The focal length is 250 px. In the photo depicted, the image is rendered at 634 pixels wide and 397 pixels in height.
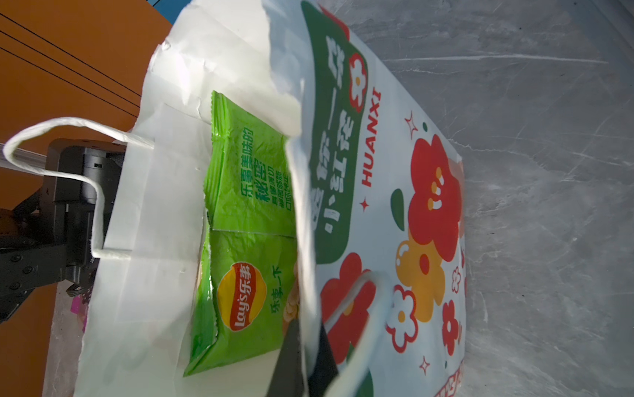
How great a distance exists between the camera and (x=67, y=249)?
0.225 metres

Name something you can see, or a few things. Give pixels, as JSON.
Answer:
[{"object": "large green packet", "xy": [251, 221]}]

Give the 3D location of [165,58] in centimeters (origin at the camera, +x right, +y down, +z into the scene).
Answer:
(-10.5, -9.1, 16.5)

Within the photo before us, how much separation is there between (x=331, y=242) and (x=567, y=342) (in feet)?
0.895

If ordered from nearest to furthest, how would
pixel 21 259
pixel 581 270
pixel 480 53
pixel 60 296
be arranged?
pixel 21 259 → pixel 581 270 → pixel 480 53 → pixel 60 296

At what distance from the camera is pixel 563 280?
0.246 metres

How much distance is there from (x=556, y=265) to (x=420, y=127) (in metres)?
0.202

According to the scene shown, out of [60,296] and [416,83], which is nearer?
[416,83]

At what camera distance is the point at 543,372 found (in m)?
0.240

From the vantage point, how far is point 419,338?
157mm

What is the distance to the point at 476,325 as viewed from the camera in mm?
265

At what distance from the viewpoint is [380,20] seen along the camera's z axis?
38.7cm

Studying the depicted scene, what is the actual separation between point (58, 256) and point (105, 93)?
51.1 centimetres

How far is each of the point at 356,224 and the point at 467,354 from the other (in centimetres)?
23.5

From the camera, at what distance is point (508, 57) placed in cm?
30.3

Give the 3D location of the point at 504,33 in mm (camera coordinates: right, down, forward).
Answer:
(230, -190, 310)

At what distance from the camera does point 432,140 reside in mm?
192

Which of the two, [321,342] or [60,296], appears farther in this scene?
[60,296]
